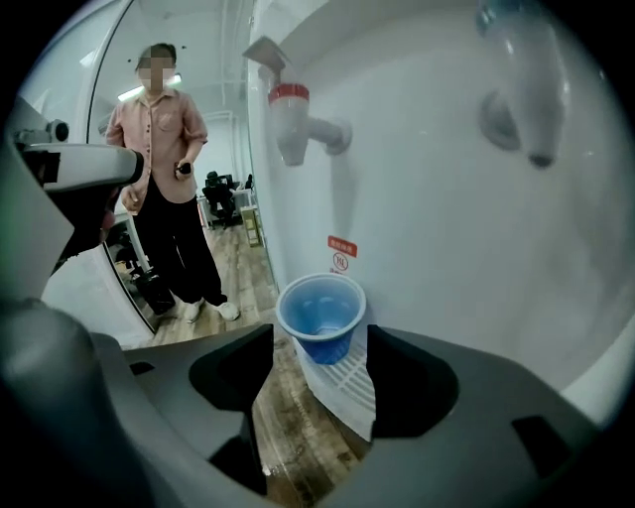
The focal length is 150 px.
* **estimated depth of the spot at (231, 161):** 310.2 cm
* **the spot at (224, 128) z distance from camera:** 267.4 cm
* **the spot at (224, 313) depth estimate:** 75.9 cm
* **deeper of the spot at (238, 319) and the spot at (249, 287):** the spot at (249, 287)
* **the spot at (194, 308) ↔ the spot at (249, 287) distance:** 41.1 cm
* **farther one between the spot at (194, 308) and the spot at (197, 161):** the spot at (197, 161)
